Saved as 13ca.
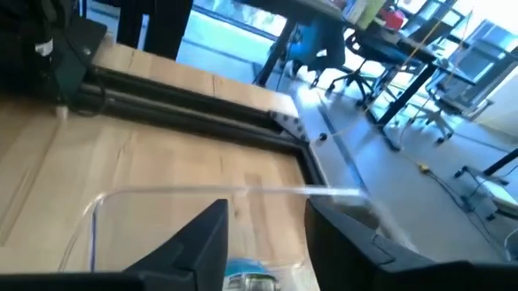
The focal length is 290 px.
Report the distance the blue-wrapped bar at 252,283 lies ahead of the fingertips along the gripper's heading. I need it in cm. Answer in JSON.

{"estimate_cm": 9.4}

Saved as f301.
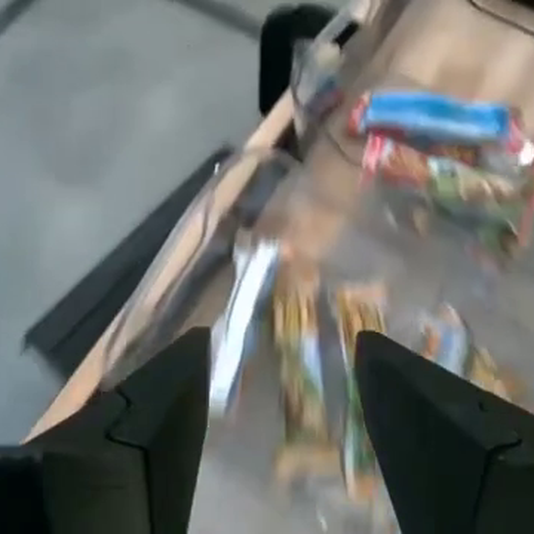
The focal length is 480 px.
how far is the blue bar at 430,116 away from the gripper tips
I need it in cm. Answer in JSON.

{"estimate_cm": 33.3}

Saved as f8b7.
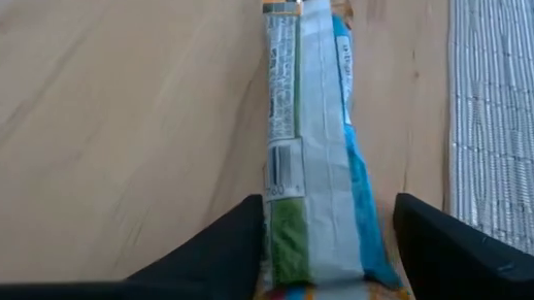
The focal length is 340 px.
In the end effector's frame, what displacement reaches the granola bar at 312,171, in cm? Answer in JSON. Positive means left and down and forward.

{"left_cm": 0.7, "down_cm": -1.8, "forward_cm": -1.2}

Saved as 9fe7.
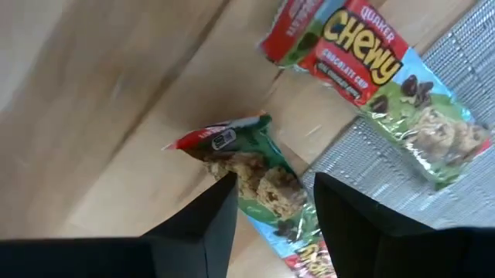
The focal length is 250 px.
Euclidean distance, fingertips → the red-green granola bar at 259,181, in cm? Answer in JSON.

{"estimate_cm": 0.9}

